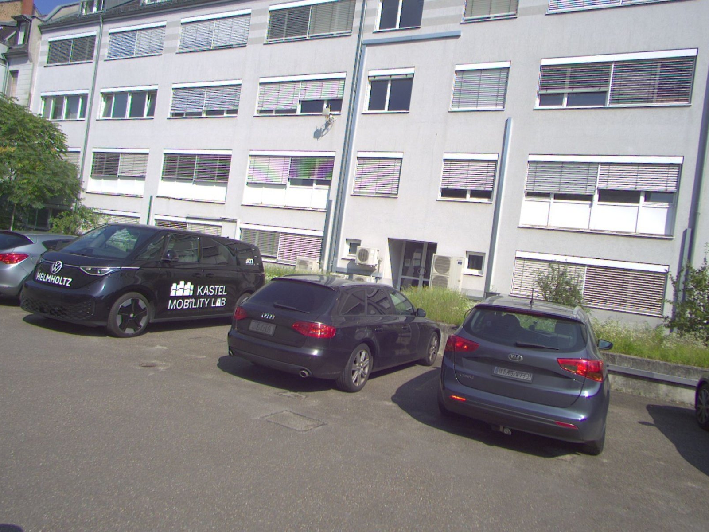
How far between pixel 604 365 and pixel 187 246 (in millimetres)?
7460

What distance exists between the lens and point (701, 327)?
34.2ft

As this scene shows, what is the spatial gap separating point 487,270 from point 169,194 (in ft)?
50.6

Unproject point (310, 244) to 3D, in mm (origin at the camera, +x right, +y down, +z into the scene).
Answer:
(-1744, -797, 17660)

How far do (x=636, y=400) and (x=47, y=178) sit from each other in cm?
2300

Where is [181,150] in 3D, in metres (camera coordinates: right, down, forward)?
(-8.13, -5.23, 21.16)

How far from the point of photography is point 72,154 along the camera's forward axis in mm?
24801

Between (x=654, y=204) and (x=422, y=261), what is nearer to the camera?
(x=654, y=204)

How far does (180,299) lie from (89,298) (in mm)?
1582

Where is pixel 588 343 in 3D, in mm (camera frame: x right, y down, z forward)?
(2262, 723, 4091)

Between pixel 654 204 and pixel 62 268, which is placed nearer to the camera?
pixel 62 268

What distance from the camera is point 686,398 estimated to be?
24.4 ft

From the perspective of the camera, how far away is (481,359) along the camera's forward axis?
4361mm

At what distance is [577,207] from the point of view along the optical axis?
44.4 ft

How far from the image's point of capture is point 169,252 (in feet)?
26.3

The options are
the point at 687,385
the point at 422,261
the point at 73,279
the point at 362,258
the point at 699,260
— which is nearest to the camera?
the point at 73,279

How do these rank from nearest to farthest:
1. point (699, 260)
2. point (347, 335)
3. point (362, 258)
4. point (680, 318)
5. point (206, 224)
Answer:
point (347, 335) < point (680, 318) < point (699, 260) < point (362, 258) < point (206, 224)

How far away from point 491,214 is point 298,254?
25.4 ft

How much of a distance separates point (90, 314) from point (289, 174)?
1239 cm

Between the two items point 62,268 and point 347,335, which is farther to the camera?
point 62,268

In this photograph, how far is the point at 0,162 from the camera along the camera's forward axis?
19881 mm

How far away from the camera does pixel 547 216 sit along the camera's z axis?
13.9 metres

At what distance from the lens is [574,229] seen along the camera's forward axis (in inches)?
527
